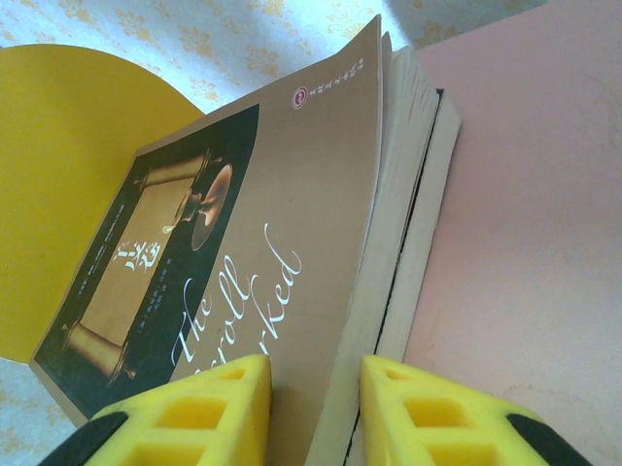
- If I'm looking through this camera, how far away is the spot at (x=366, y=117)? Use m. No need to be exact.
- The depth is 0.10 m.
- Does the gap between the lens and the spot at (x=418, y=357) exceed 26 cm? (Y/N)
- N
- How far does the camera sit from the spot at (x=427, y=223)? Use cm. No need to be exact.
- Somewhere near 11 cm.
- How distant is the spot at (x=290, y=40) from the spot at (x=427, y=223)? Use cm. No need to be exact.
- My estimate is 39 cm.
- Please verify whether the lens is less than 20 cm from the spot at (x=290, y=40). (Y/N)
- N
